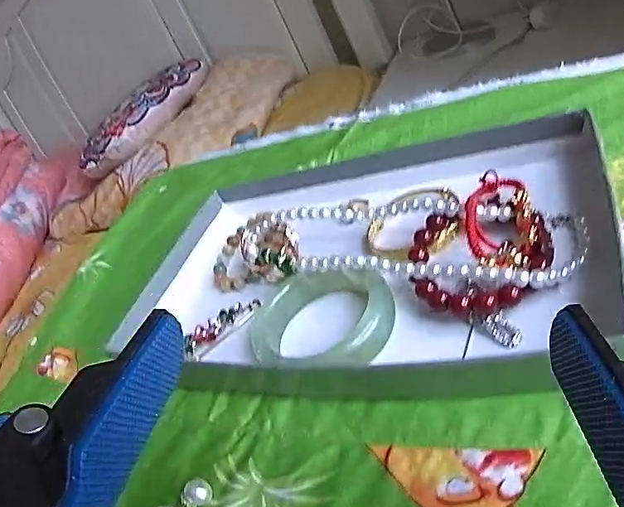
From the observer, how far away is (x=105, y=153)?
1.00 meters

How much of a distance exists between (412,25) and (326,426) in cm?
91.2

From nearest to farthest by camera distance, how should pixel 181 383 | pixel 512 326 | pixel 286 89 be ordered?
pixel 512 326 → pixel 181 383 → pixel 286 89

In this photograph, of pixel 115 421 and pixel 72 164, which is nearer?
pixel 115 421

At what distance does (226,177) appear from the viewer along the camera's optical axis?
0.50 meters

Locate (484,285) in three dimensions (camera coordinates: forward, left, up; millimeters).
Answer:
(226, -79, -16)

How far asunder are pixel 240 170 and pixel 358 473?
1.171 feet

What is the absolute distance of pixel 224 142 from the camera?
933 mm

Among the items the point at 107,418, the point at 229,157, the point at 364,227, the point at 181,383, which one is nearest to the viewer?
the point at 107,418

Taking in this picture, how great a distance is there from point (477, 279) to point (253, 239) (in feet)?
0.52

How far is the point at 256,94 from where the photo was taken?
103.1 centimetres

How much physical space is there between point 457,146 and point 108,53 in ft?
4.27

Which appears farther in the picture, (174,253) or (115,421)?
(174,253)

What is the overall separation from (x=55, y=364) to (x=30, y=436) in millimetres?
351

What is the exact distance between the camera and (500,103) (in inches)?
14.54

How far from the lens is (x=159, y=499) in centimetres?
24.0

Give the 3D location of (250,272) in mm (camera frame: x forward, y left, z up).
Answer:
(339, 41, -13)

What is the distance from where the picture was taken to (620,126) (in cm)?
28.2

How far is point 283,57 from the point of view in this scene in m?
1.13

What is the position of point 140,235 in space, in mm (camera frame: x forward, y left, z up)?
(499, 174, 14)

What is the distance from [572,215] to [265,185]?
9.06 inches

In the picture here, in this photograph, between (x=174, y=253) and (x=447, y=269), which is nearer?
(x=447, y=269)

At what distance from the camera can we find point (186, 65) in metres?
1.08
